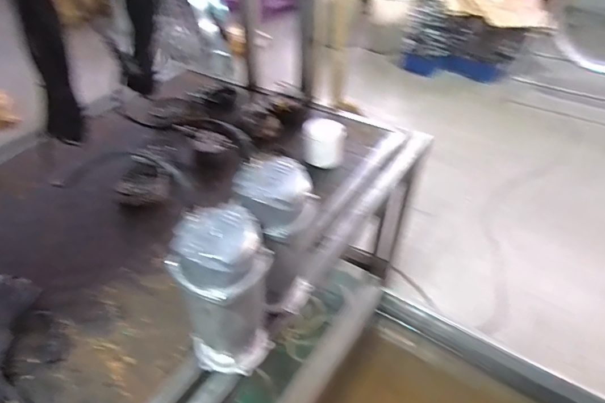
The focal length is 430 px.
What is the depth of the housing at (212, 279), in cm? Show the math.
Opposite edges: (194, 210), (249, 375)
True size ≈ 28.8 cm
Apparent size = √((249 - 194)² + (375 - 210)²) = 174 px
Depth = focal length · true size / apparent size = 430 · 28.8 / 174 = 71.2 cm
